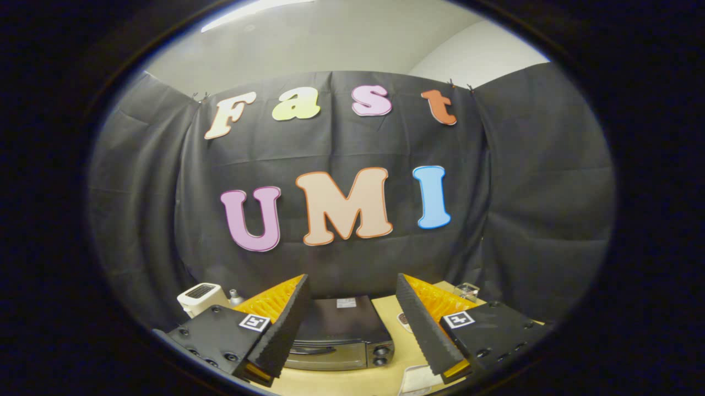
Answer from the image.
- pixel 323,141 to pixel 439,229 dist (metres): 0.685
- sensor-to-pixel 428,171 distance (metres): 0.765
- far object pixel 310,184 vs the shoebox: Not in the image.
